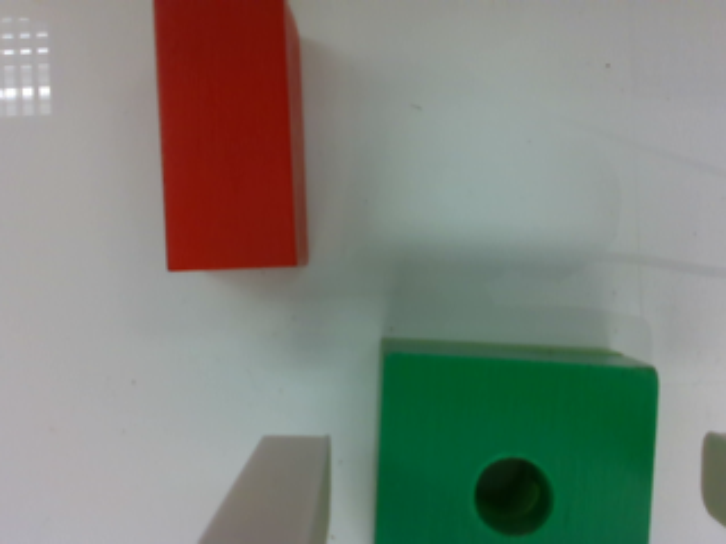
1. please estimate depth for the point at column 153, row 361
181 millimetres
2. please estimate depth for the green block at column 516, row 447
154 millimetres
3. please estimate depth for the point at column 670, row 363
181 millimetres
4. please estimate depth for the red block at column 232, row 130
150 millimetres
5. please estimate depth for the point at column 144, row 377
181 millimetres
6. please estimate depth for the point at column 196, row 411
182 millimetres
